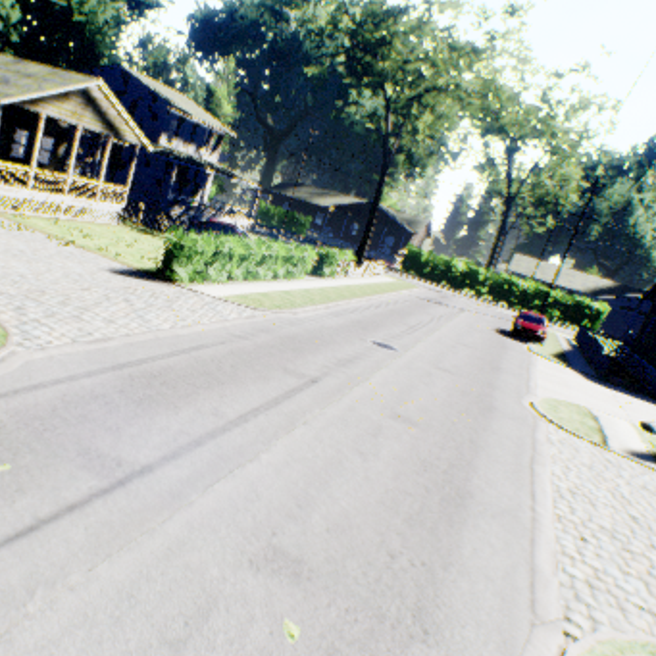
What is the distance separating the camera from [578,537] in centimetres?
1141

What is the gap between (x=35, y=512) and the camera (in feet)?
20.8

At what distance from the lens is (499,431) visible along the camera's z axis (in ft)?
54.9

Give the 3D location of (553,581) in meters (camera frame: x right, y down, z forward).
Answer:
(3.12, 3.65, 9.40)

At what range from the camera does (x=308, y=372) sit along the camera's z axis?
1619cm

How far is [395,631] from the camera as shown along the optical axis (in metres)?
6.85

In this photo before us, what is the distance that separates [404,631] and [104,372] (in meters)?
7.03

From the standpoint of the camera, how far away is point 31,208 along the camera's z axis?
28.9 m

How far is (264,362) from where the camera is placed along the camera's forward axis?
51.3 ft

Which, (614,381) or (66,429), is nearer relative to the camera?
(66,429)

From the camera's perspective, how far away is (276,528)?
26.2 ft

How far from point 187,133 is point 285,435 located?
147 feet

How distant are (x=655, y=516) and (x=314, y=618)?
33.6 feet

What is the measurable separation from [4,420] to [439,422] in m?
10.6

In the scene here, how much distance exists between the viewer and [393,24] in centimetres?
4303

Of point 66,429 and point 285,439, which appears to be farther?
point 285,439

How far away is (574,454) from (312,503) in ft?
33.2

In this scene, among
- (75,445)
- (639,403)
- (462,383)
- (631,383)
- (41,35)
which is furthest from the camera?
(41,35)

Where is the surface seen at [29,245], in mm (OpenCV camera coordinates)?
(-10515, -2918, 20280)

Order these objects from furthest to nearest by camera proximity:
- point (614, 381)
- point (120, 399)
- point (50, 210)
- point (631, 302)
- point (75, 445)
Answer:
1. point (631, 302)
2. point (614, 381)
3. point (50, 210)
4. point (120, 399)
5. point (75, 445)

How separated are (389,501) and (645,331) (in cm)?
3752

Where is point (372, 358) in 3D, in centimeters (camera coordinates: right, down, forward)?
(127, 103, 2046)

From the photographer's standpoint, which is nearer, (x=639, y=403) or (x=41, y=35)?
(x=639, y=403)
